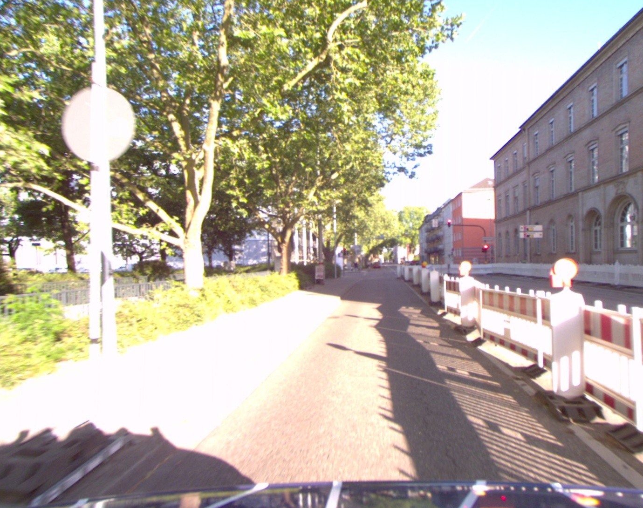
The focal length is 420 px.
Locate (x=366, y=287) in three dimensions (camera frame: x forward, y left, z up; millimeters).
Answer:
(26788, -3021, -2167)

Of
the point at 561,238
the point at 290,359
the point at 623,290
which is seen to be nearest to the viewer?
the point at 290,359

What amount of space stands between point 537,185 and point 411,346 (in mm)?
33901

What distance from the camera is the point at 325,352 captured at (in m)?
8.21

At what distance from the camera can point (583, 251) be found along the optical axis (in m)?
27.6

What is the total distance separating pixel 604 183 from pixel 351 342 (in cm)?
2338

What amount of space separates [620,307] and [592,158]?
56.7 feet

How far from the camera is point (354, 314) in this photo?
559 inches

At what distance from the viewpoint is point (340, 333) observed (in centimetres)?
1038

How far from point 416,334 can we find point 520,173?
37327mm

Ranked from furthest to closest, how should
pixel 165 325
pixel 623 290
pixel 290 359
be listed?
pixel 623 290 > pixel 165 325 > pixel 290 359

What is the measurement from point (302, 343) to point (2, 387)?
17.4 feet

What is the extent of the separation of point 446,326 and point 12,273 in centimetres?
1319

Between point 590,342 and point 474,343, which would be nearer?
point 590,342

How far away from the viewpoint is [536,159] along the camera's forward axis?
36.1 m

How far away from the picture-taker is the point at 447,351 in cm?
773

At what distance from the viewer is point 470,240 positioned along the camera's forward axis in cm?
6649

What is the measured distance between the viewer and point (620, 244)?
24167mm

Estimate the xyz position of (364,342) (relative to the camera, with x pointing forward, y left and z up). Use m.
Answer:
(9.08, -0.96, -1.92)

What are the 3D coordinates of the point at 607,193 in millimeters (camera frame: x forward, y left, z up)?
(24695, -17177, 3554)

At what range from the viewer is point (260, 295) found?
1575cm

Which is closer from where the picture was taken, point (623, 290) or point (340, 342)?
point (340, 342)

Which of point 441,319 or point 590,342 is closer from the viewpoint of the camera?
point 590,342
